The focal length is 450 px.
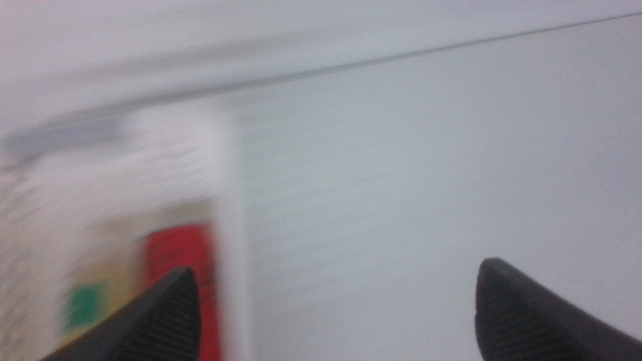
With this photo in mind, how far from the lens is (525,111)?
1.479ft

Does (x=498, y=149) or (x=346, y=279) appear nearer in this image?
(x=346, y=279)

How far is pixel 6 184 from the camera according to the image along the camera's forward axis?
38.0cm

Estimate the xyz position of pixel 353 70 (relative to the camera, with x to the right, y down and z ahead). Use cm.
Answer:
(2.8, -11.4, 46.0)

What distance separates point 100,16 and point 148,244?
18.3cm

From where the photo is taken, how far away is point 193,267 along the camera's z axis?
1.266 ft

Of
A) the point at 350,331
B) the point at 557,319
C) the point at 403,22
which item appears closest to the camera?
the point at 557,319

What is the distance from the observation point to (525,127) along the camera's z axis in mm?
446

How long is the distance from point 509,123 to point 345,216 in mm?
187

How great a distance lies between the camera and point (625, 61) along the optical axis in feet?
1.55

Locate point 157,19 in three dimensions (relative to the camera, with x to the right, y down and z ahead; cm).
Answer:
(-12.7, -12.3, 34.5)

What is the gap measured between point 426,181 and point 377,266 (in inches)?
3.69

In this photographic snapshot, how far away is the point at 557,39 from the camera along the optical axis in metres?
0.48

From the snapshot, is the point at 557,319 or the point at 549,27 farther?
the point at 549,27

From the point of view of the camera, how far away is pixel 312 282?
39.3 cm

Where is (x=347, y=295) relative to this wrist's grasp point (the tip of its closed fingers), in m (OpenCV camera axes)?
(0.015, 0.068, 0.272)

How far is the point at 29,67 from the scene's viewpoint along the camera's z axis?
0.37 meters

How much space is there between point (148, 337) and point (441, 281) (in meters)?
0.34

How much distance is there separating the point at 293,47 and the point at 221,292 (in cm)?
22.7

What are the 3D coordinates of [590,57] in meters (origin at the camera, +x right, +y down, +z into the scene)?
(0.273, -0.129, 0.471)

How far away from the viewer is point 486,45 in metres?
0.47

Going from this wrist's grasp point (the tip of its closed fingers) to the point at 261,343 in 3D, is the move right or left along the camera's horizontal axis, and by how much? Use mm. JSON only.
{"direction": "left", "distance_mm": 57}

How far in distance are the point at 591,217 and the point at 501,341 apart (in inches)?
14.80

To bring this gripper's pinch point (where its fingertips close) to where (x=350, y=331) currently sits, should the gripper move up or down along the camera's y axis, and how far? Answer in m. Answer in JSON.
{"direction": "down", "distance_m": 0.096}

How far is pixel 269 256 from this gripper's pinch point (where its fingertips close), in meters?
0.29

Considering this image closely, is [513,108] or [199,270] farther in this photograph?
[513,108]

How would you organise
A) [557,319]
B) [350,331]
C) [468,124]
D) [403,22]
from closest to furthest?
[557,319] → [350,331] → [403,22] → [468,124]
